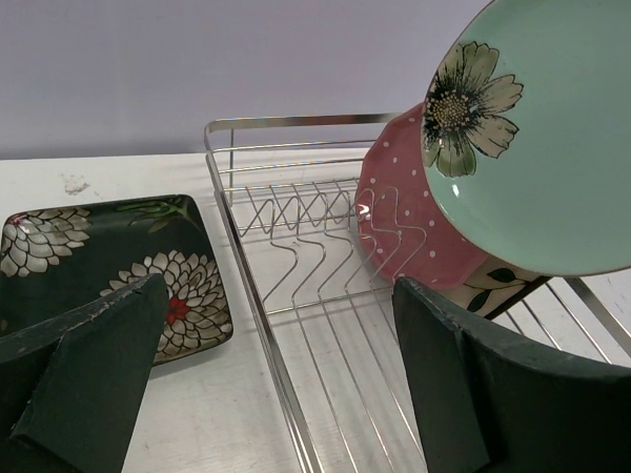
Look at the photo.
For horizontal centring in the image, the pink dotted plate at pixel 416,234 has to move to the left.
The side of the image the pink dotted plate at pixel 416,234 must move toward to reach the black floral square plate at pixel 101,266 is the left.
